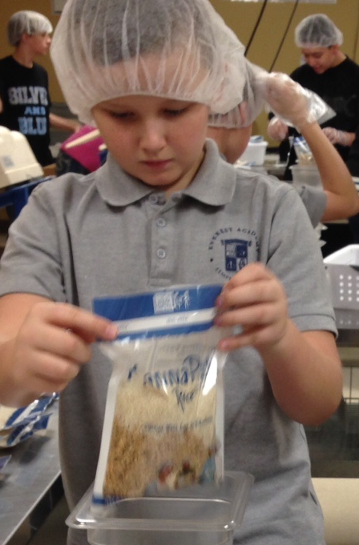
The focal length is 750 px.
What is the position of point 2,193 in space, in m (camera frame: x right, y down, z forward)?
(-0.52, -0.23, 2.20)

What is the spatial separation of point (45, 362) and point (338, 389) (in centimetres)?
32

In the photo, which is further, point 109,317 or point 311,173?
point 311,173

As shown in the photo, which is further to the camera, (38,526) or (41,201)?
(38,526)

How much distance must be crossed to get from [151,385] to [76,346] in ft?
0.23

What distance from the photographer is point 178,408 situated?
0.58m

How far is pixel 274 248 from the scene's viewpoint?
836 millimetres

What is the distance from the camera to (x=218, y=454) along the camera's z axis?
583mm

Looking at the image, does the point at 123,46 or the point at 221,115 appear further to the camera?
the point at 221,115

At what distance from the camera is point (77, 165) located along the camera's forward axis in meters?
2.01

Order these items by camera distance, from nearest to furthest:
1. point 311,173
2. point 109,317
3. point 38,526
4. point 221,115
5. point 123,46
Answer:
point 109,317, point 123,46, point 38,526, point 221,115, point 311,173

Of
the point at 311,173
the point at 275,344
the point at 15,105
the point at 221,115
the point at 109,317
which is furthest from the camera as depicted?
the point at 15,105

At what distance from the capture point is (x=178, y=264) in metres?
0.83

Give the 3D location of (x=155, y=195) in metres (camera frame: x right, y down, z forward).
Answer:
(-0.03, -0.09, 0.86)

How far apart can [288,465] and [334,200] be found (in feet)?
3.53

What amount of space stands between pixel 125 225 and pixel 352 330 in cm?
77

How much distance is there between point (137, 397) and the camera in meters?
0.57

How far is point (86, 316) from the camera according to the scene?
56 cm

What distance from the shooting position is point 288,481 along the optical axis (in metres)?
0.81

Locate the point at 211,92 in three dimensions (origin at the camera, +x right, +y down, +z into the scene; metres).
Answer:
(0.04, -0.20, 0.85)

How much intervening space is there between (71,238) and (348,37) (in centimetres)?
549

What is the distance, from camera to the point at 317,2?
19.1 ft

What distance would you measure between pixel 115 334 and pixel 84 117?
0.46 m
